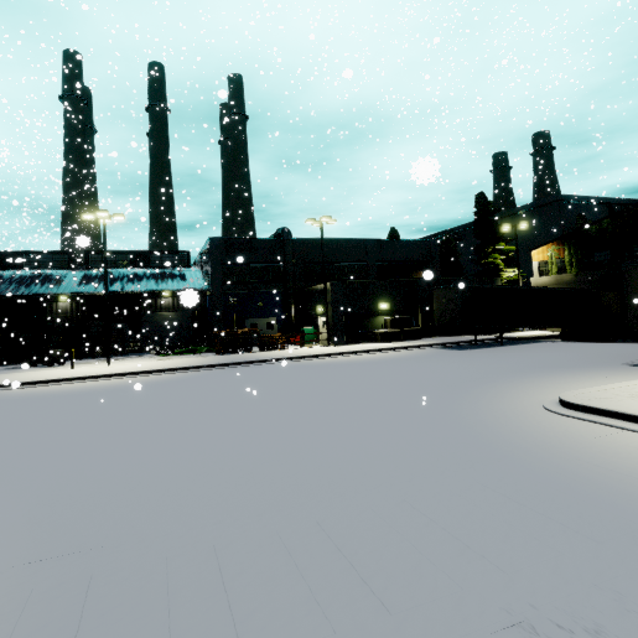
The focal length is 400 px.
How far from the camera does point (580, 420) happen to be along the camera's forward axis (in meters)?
9.99

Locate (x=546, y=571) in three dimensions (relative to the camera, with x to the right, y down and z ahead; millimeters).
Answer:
(2382, 2653, 4555)

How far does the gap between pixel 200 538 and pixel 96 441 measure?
5.96m

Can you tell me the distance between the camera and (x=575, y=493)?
6.32m

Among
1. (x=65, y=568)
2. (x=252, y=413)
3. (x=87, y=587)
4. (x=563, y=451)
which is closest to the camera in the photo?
(x=87, y=587)

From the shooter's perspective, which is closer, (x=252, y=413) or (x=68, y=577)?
(x=68, y=577)

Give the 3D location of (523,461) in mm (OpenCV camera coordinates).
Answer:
(3635, 2537, 7592)

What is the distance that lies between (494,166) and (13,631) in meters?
77.8

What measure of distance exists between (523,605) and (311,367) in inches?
694

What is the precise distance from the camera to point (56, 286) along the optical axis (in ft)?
108

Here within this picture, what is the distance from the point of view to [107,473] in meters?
7.64

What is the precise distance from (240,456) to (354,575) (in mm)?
4287

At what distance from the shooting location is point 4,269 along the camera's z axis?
3716 centimetres

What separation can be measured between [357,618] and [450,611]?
88 centimetres

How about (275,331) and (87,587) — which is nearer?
(87,587)

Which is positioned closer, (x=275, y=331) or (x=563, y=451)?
(x=563, y=451)

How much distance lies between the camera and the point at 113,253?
41.0 meters

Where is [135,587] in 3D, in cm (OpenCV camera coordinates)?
(-201, 291, 438)

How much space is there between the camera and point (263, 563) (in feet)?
15.7

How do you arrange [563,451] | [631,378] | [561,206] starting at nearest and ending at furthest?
1. [563,451]
2. [631,378]
3. [561,206]

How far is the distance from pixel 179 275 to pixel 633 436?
1470 inches

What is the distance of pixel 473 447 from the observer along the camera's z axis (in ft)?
27.5

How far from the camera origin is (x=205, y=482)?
7.09m
